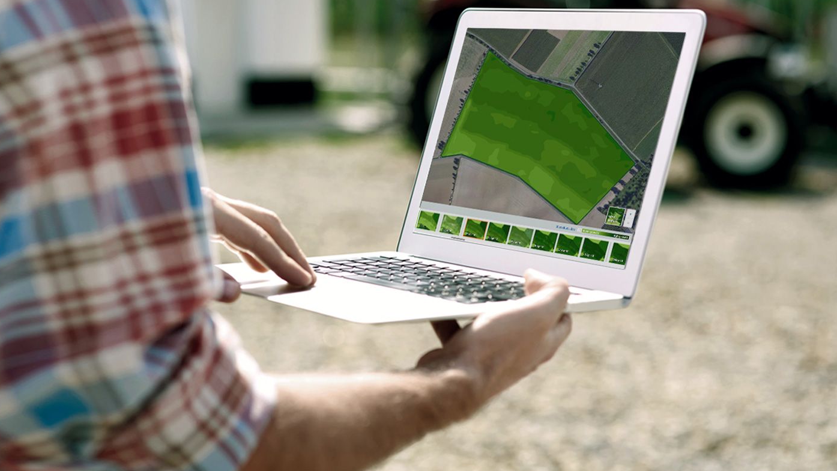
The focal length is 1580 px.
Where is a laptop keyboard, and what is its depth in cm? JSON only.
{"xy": [422, 278], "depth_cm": 120.0}
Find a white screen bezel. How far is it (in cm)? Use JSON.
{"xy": [657, 173], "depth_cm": 117.2}
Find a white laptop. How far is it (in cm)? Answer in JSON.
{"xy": [525, 170], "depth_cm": 123.3}
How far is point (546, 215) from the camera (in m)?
1.22
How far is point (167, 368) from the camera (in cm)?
84.3
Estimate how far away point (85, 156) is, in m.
0.83
